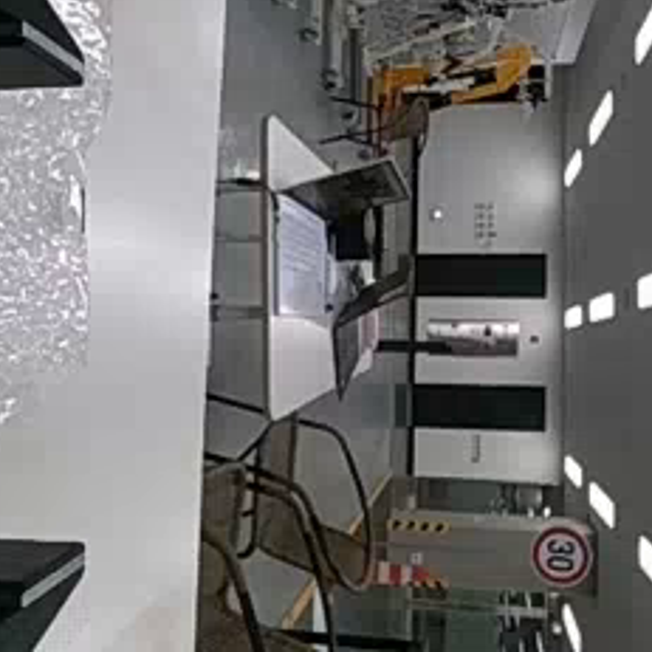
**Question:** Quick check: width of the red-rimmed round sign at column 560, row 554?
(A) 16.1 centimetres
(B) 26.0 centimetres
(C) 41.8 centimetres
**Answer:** C

